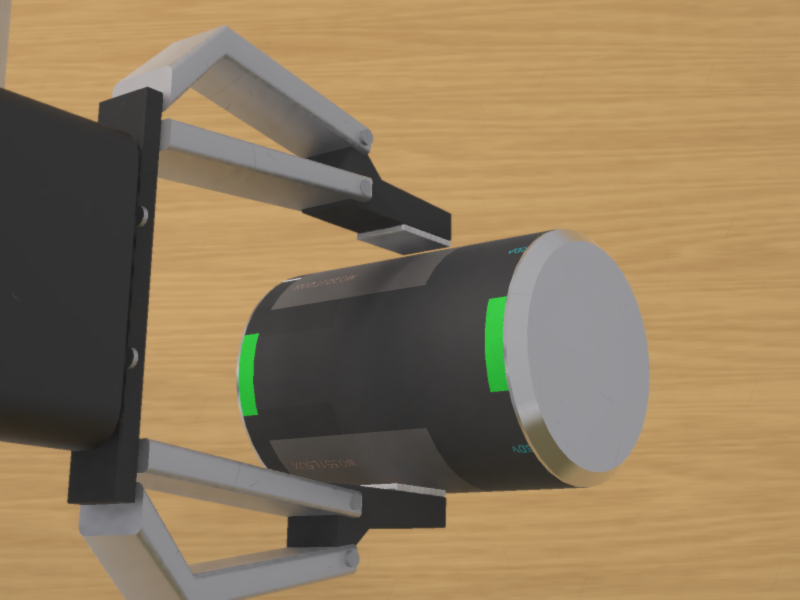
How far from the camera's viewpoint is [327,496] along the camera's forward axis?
35.7cm

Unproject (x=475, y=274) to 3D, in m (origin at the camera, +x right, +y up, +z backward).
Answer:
(0.021, 0.007, -0.379)

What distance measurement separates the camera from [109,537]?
0.32 m

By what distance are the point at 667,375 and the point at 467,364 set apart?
1142mm

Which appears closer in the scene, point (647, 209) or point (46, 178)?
point (46, 178)

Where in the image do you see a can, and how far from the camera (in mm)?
[451,369], 372 mm

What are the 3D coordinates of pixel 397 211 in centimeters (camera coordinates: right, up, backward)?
(-0.1, 2.6, -40.0)

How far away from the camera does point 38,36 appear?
5.336 ft

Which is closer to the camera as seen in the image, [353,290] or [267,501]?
[267,501]

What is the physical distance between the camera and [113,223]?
1.024ft

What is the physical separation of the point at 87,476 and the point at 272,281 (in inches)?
47.37

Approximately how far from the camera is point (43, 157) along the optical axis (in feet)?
0.98

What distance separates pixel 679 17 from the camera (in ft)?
5.37

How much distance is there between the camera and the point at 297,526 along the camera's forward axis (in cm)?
37.3

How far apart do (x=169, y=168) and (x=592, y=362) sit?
0.428 feet

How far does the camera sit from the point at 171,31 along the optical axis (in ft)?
5.34

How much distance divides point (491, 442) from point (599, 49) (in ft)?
4.30

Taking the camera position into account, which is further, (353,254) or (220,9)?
(220,9)
